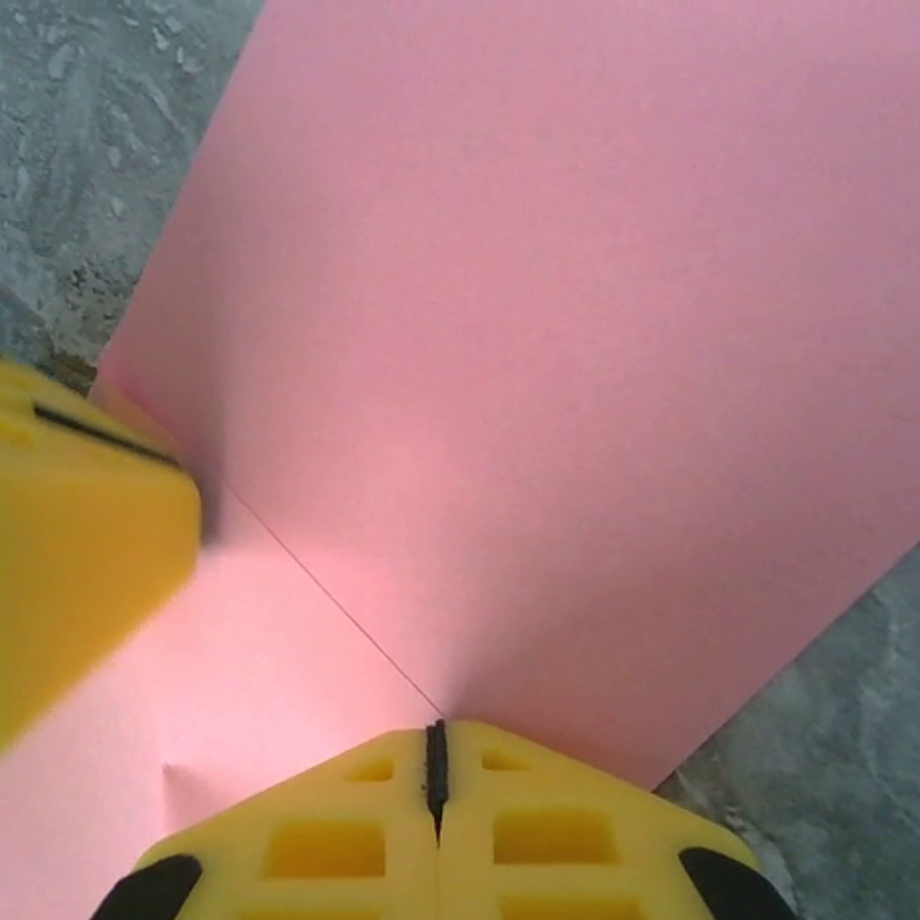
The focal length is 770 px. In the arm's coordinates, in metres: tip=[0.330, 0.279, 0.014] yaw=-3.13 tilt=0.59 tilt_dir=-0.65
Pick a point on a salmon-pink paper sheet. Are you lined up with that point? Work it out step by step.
Salmon-pink paper sheet: at (587, 334)
Spot straight below the gripper: (448, 756)
Offset right in the picture: about 0.018 m
Offset up in the picture: about 0.051 m
Picture right, in the arm's axes = (cos(yaw), sin(yaw)) = (cos(-3.13), sin(-3.13)) = (-1.000, -0.012)
Picture up, in the arm's axes = (-sin(yaw), cos(yaw)) = (0.012, -1.000)
Move = offset right * picture right + offset up * picture up = 0.018 * (-1.000, -0.012) + 0.051 * (0.012, -1.000) = (-0.017, -0.051) m
Goal = tip + move = (0.330, 0.279) + (-0.017, -0.051) = (0.313, 0.228) m
Distance to move = sqrt((-0.017)^2 + (-0.051)^2) = 0.054 m
Lined up (within 0.02 m)? 0.054 >= 0.02, so no
